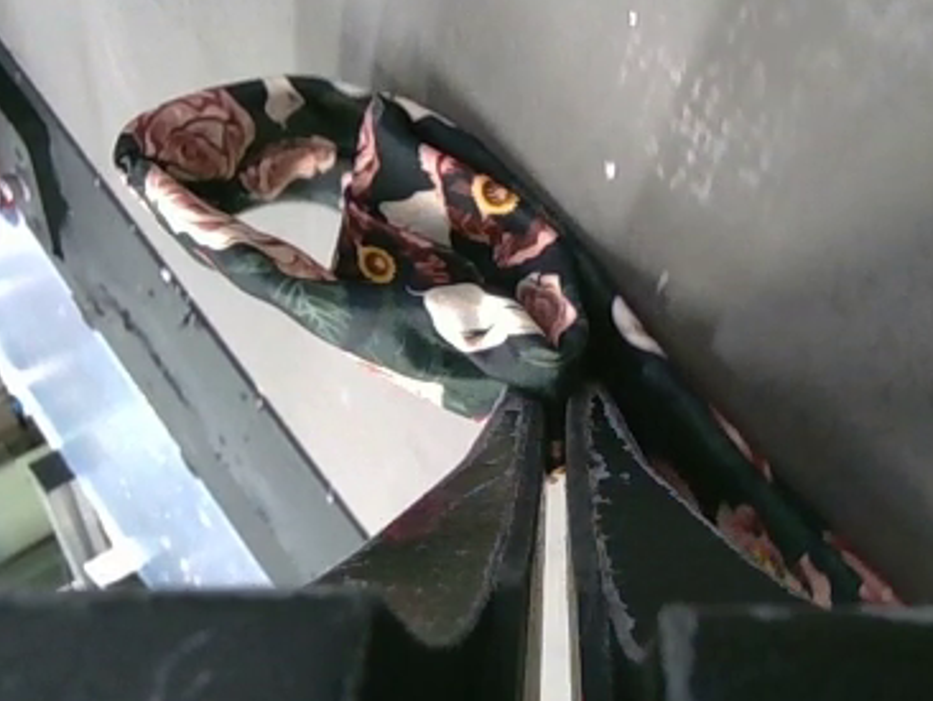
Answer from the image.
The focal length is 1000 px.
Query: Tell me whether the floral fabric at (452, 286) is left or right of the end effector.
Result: Pretty sure it's left.
